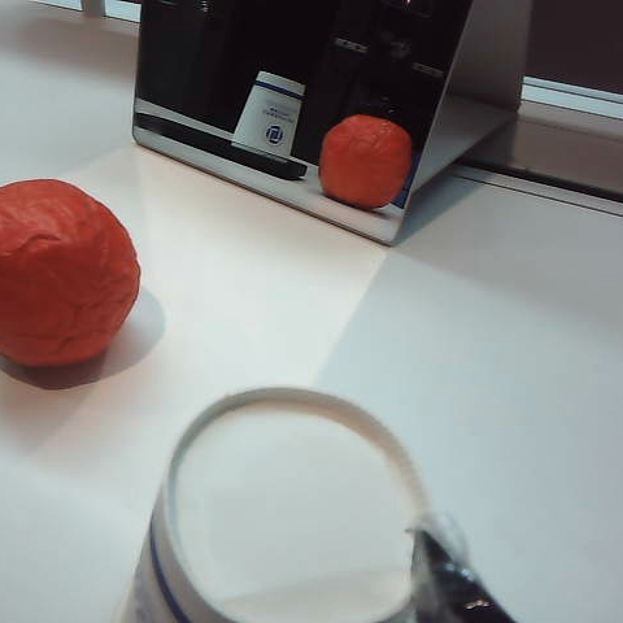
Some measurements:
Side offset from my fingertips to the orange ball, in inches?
left: 2.7
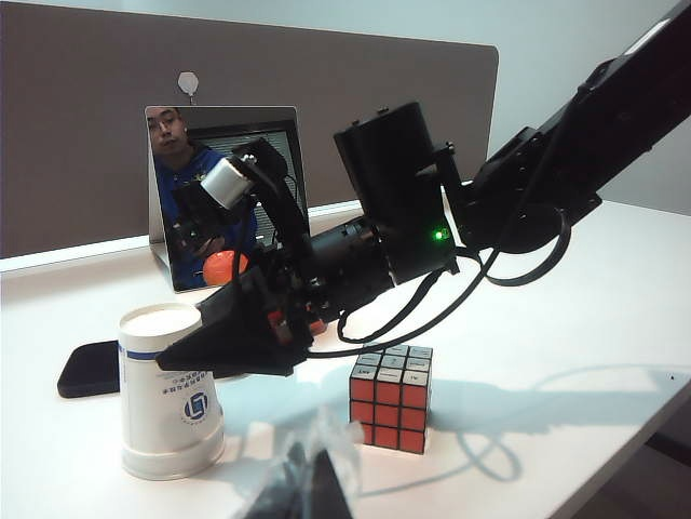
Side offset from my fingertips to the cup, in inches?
left: 4.5
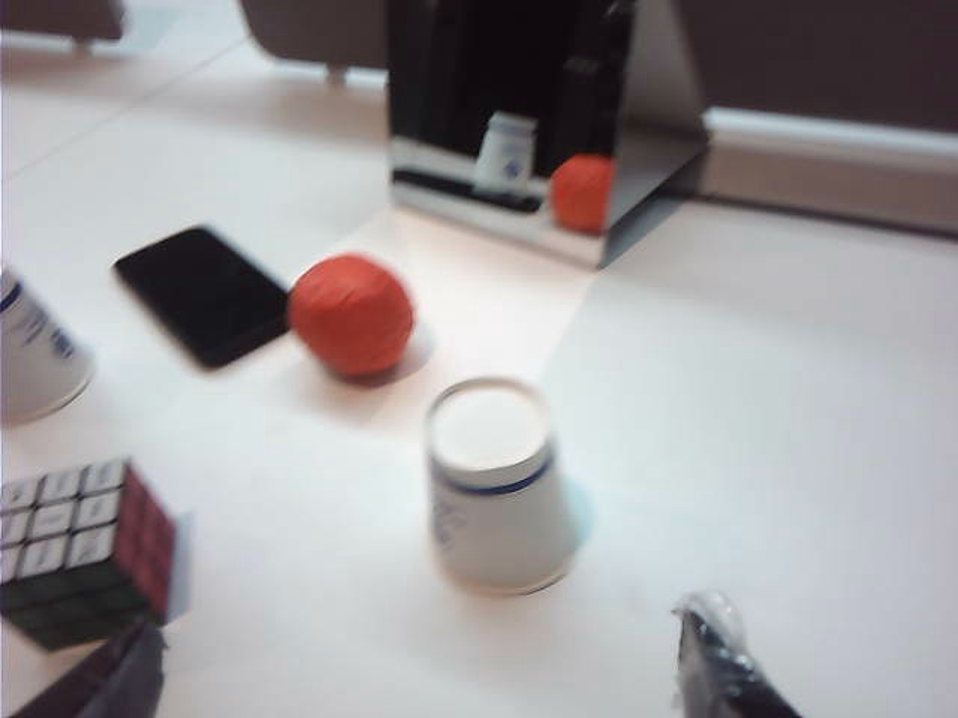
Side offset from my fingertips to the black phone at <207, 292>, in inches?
left: 7.8
